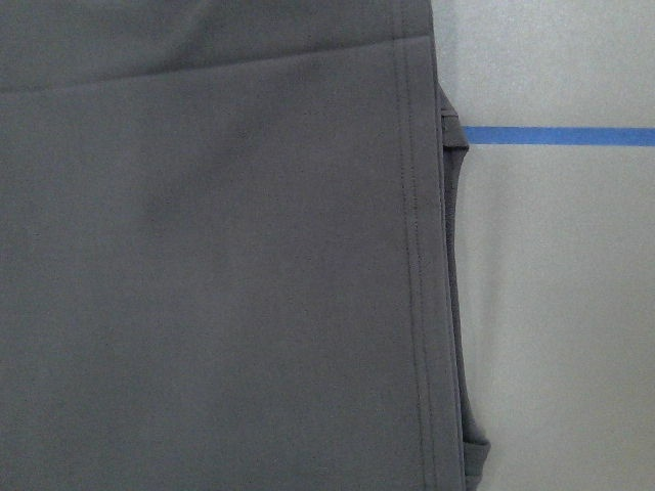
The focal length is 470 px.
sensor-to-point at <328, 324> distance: 28.1 cm.
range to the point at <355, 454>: 27.8 cm.
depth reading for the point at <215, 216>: 29.0 cm.
